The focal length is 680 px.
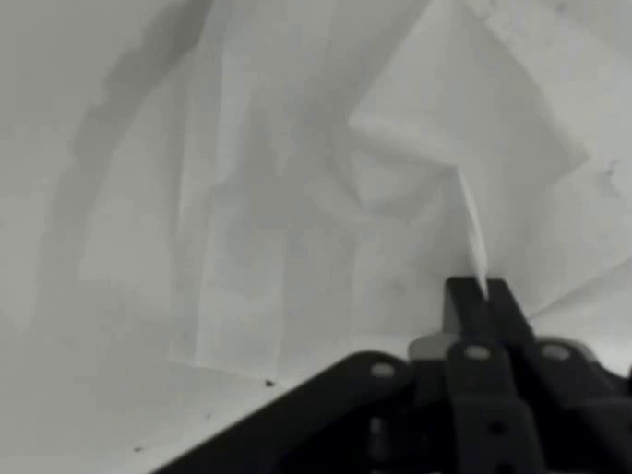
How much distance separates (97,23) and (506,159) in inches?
4.77

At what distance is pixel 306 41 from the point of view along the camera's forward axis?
0.181 m

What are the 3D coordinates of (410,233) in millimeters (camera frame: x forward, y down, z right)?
(171, -1, 24)

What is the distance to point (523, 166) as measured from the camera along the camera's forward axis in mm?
168

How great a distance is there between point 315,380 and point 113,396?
0.380 ft

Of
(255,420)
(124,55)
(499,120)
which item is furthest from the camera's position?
(124,55)

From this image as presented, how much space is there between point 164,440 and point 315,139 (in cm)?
10.5

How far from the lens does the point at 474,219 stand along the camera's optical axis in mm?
164

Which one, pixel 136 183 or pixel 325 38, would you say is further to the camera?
pixel 136 183

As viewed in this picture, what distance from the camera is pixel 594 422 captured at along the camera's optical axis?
3.79 inches

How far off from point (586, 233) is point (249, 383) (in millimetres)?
105

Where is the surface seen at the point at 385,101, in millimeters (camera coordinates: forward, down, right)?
(174, -35, 18)

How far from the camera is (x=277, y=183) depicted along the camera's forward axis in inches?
7.32

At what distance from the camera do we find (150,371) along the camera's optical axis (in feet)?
0.684

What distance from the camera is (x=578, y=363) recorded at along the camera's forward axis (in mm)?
122

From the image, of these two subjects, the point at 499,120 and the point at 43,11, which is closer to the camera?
the point at 499,120

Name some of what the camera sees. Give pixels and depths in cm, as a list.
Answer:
- paper towel (273, 223): 18.7 cm

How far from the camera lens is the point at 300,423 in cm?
10.5
